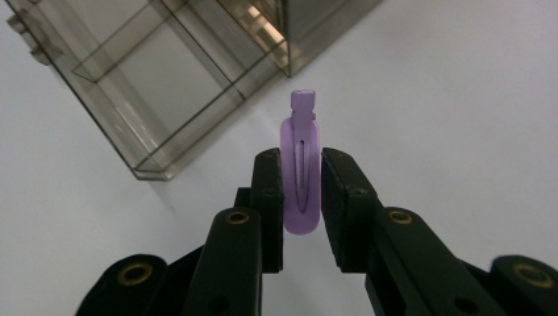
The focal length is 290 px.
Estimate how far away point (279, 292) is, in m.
0.153
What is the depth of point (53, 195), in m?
0.170
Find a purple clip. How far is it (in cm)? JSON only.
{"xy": [299, 128], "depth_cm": 9.2}
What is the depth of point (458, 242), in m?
0.149
